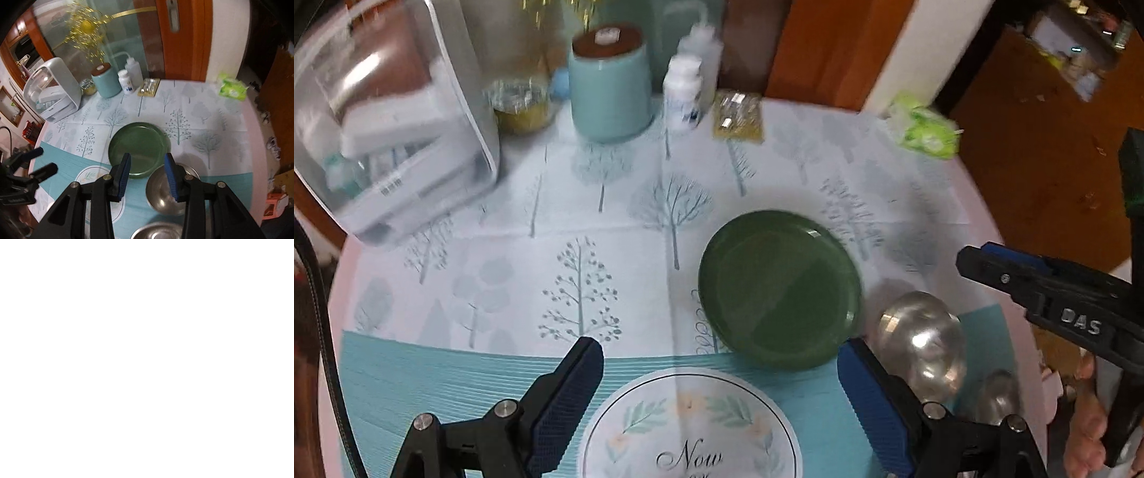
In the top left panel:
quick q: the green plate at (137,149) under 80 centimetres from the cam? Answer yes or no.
Yes

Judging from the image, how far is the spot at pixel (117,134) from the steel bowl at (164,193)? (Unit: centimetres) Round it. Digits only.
23

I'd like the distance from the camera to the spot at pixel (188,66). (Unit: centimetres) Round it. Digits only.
41

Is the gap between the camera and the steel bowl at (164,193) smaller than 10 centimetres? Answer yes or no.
No

